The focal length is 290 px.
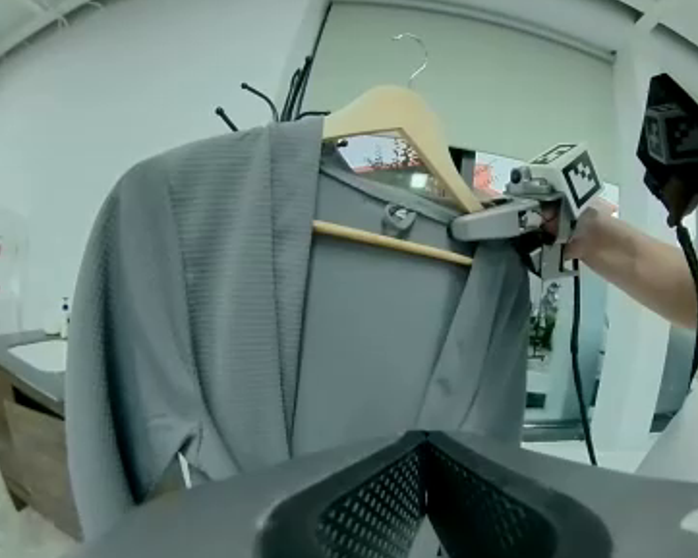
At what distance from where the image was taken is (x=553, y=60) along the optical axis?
3.386 ft

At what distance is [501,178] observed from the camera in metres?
1.14

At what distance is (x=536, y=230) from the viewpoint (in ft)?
0.90

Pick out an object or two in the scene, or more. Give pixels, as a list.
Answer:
- garment (254,323)

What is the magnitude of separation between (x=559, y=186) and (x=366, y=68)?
129.9 centimetres

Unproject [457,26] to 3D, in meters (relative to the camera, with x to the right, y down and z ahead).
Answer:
(0.452, -1.269, 1.124)

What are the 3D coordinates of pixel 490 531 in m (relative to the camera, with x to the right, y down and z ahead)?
(0.035, 0.071, 0.058)

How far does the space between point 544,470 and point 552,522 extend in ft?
0.08

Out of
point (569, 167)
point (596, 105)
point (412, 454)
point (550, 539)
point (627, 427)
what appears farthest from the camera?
point (596, 105)

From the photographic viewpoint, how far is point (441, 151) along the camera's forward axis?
0.898 ft

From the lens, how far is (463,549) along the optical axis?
0.226 feet

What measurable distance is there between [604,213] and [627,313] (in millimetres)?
1087

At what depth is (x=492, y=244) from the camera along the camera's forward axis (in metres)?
0.29

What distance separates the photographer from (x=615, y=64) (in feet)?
3.10

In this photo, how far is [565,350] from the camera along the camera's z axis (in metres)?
1.20

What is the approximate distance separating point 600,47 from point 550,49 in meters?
0.33

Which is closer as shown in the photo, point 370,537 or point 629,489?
point 629,489

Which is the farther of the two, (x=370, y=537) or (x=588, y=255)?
(x=588, y=255)
